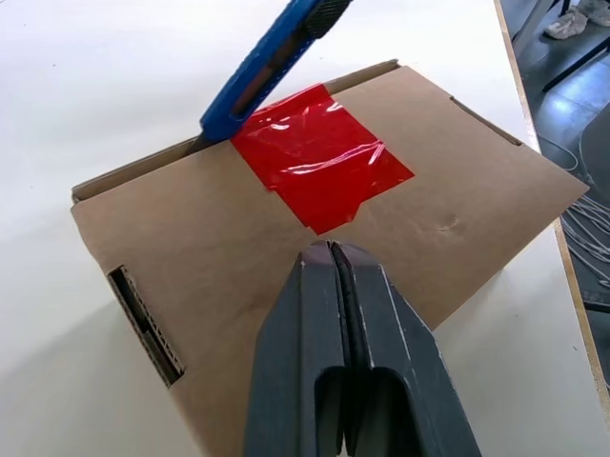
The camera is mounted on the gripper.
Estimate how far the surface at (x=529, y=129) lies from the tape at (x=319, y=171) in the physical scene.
7 in.
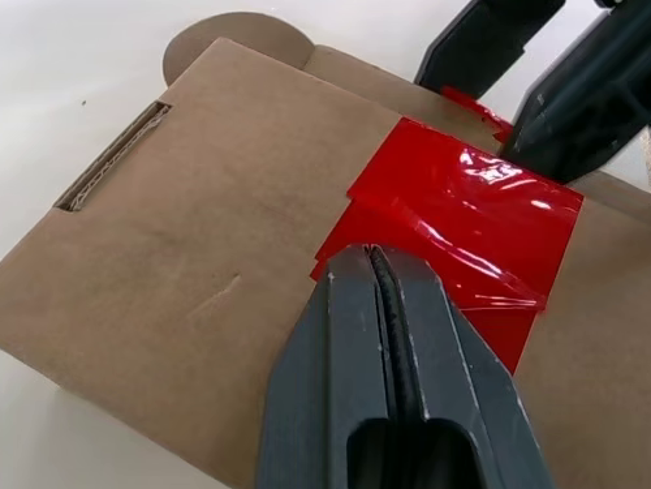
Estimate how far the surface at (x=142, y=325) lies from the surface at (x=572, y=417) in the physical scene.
3 in.
